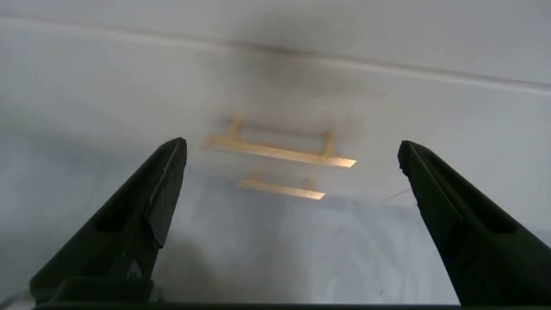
Any idea how far the surface at (x=43, y=179) is from the surface at (x=19, y=170)?
A. 4 cm
B. 7 cm
C. 12 cm
Answer: B
What depth does the camera see the surface at (x=29, y=201) at?
A. 68 cm
B. 9 cm
C. 35 cm
D. 18 cm
Answer: A
How far does the surface at (x=438, y=289) sit from the surface at (x=29, y=201)?
A. 149 cm
B. 95 cm
Answer: B
For this image, determine the depth of the surface at (x=438, y=289).
A. 119 cm
B. 28 cm
C. 57 cm
Answer: C
How far does the surface at (x=227, y=194) lie from the point of view of this shot?
A. 92 cm
B. 65 cm
Answer: B
How far away from the viewer does the surface at (x=19, y=170) sit?
A. 70 cm
B. 36 cm
Answer: A
